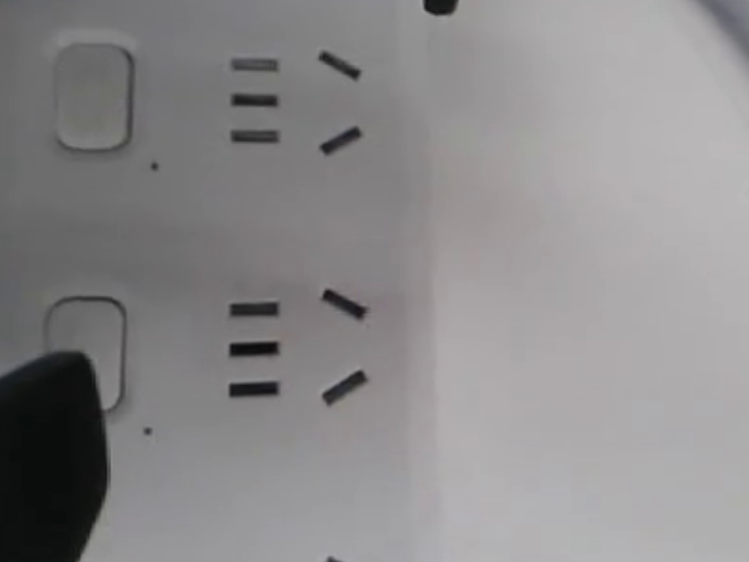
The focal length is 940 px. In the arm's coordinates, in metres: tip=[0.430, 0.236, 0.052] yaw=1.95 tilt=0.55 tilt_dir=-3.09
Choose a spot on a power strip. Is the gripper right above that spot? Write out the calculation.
Power strip: pixel (205, 148)
Where the gripper would land: (436, 449)
Gap right in the picture ≈ -0.041 m
Gap up in the picture ≈ 0.050 m
Picture right, in the arm's axes = (cos(yaw), sin(yaw)) = (cos(1.95), sin(1.95)) = (-0.370, 0.929)
Picture up, in the arm's axes = (-sin(yaw), cos(yaw)) = (-0.929, -0.370)
Move = gap right × picture right + gap up × picture up = -0.041 × (-0.370, 0.929) + 0.050 × (-0.929, -0.370) = (-0.031, -0.057) m
Goal = tip + move = (0.430, 0.236) + (-0.031, -0.057) = (0.399, 0.179) m
Distance to move = √((-0.031)² + (-0.057)²) = 0.065 m
Lined up (within 0.02 m)? 0.065 ≥ 0.02, so no
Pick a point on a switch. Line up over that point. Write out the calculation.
Switch: pixel (94, 75)
Where the gripper would land: (436, 449)
Gap right in the picture ≈ -0.059 m
Gap up in the picture ≈ 0.060 m
Picture right, in the arm's axes = (cos(yaw), sin(yaw)) = (cos(1.95), sin(1.95)) = (-0.370, 0.929)
Picture up, in the arm's axes = (-sin(yaw), cos(yaw)) = (-0.929, -0.370)
Move = gap right × picture right + gap up × picture up = -0.059 × (-0.370, 0.929) + 0.060 × (-0.929, -0.370) = (-0.034, -0.077) m
Goal = tip + move = (0.430, 0.236) + (-0.034, -0.077) = (0.396, 0.159) m
Distance to move = √((-0.034)² + (-0.077)²) = 0.084 m
Already lined up (within 0.02 m)? 0.084 ≥ 0.02, so no
